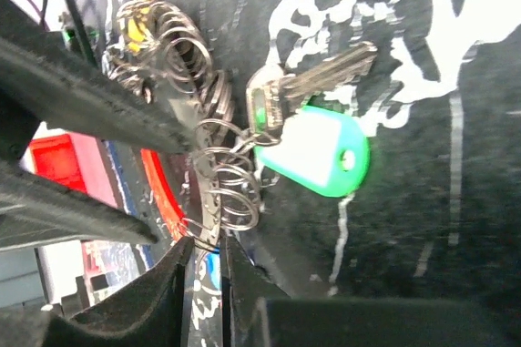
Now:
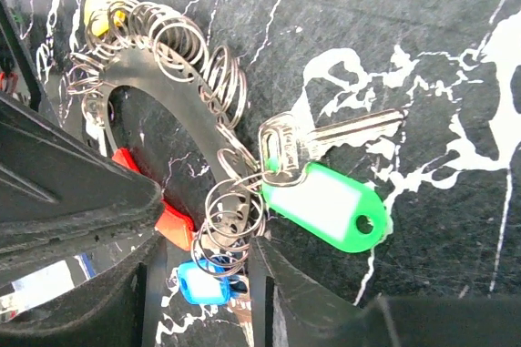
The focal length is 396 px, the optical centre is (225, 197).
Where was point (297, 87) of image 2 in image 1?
[267, 44]
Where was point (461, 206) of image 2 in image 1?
[415, 145]
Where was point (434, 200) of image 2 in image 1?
[391, 143]
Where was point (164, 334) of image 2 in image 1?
[199, 320]
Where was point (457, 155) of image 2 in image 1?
[402, 85]
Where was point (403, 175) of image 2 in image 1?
[360, 119]
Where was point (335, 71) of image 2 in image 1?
[295, 17]
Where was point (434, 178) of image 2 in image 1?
[387, 116]
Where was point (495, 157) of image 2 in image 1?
[438, 79]
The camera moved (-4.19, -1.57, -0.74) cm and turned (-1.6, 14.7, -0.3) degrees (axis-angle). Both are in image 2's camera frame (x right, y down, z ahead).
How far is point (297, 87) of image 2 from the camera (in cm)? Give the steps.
Same point in image 1: (267, 44)
Lens distortion: small
Without the rotation = (267, 44) rotated by (1.6, -14.7, 0.3) degrees = (166, 30)
Parallax in x = 166 - 297 = -131 px
Pixels from centre = 166 - 225 = -59 px
Depth = (focal length * move right - pixels from centre * move ahead) / parallax = (396 * (-4.19) - (-59) * (-0.74)) / (-131) = (-1659.24 - 43.66) / (-131) = -1702.9 / (-131) = 13.0 cm
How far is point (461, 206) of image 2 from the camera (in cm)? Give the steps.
Same point in image 1: (415, 145)
Lens distortion: small
Without the rotation = (415, 145) rotated by (1.6, -14.7, 0.3) degrees = (302, 139)
Parallax in x = 302 - 461 = -159 px
Pixels from centre = 302 - 225 = 77 px
Depth = (focal length * move right - pixels from centre * move ahead) / parallax = (396 * (-4.19) - 77 * (-0.74)) / (-159) = (-1659.24 - (-56.98)) / (-159) = -1602.26 / (-159) = 10.1 cm
